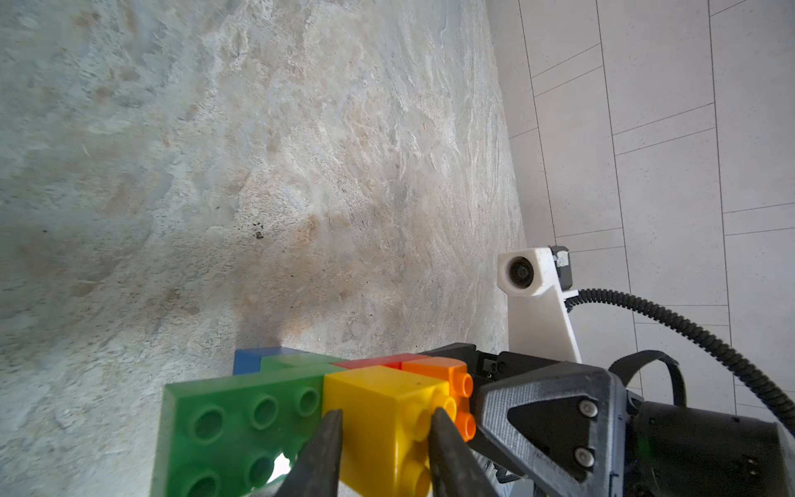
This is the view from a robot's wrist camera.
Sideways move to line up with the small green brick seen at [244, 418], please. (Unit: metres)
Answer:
Close to 0.041 meters left.
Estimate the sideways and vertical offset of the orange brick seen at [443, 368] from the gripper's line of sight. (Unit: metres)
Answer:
Shift it 0.023 meters right and 0.001 meters up.
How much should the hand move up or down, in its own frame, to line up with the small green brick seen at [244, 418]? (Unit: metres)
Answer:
I'd say 0.014 meters up.
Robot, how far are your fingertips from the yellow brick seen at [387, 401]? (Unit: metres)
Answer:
0.021 meters from the fingertips.
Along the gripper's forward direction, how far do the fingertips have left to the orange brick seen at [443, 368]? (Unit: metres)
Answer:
0.020 meters in the pointing direction.
